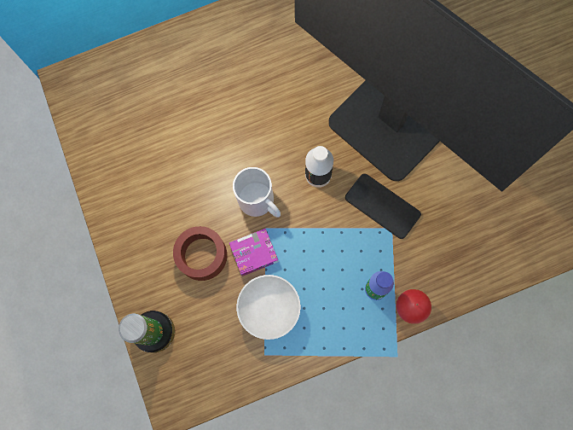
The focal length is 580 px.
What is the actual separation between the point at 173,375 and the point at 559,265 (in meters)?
0.838

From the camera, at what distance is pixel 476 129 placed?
1.027 m

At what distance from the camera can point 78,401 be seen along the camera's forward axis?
208.1 centimetres

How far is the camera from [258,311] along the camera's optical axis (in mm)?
1216

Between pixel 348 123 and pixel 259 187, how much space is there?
24.8 centimetres

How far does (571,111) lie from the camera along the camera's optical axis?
31.93 inches

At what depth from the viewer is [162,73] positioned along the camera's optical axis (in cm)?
136.9

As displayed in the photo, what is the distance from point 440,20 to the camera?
870 millimetres

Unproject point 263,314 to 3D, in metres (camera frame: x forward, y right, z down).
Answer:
(1.215, -0.050, 0.209)

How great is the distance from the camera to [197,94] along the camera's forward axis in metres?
1.353

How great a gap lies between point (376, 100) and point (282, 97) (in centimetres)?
21.5

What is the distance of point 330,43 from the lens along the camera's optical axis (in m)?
1.189

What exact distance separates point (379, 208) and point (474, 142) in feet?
0.889

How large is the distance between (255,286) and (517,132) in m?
0.585

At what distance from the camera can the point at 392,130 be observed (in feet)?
4.286

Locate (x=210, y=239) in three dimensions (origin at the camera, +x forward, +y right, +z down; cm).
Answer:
(124.6, -16.5, 5.3)

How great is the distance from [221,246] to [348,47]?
0.479 metres

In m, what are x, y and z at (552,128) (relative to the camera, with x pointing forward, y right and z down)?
(0.869, 0.393, -0.128)
